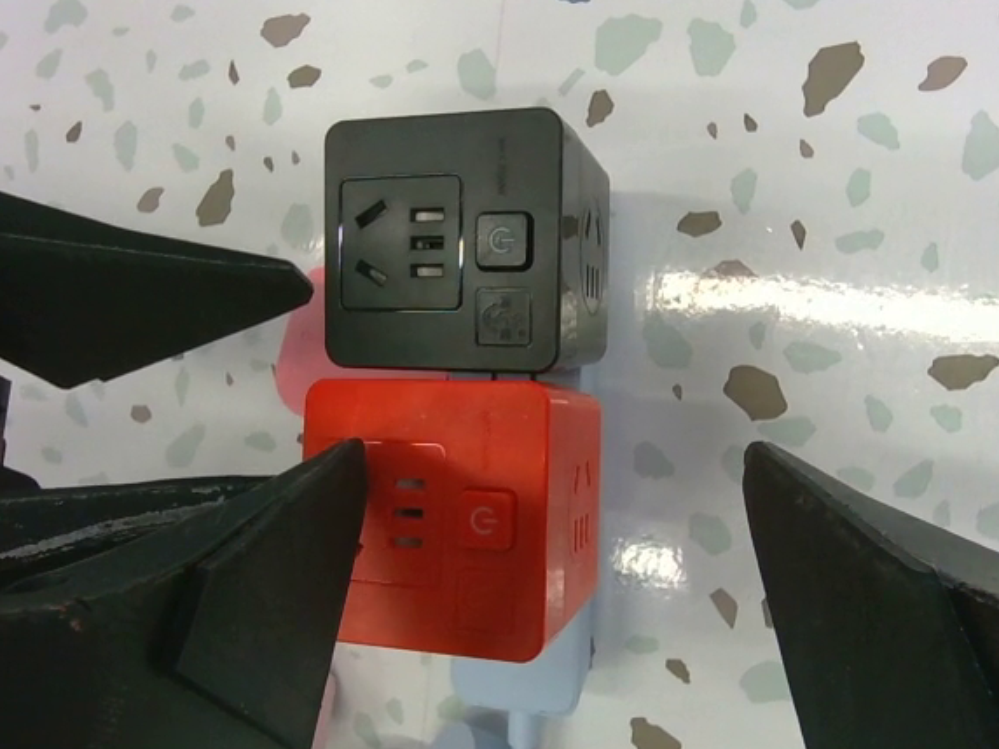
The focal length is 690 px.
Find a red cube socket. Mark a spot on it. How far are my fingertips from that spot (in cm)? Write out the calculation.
Where the fingertips would meet: pixel (555, 459), depth ≈ 14.9 cm
Red cube socket: pixel (453, 542), depth ≈ 14.8 cm
Forward = object depth - fingertip depth = 14.8 - 14.9 = -0.1 cm
Right of the fingertips ≈ -2.2 cm
Down from the fingertips ≈ 1.8 cm
Straight-line distance = √(forward² + right² + down²) = √((-0.1)² + (-2.2)² + 1.8²) = 2.8 cm
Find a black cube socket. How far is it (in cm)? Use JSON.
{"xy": [461, 236], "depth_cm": 15.5}
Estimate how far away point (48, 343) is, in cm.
16.8
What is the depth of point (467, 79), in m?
0.24
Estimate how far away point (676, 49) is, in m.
0.23
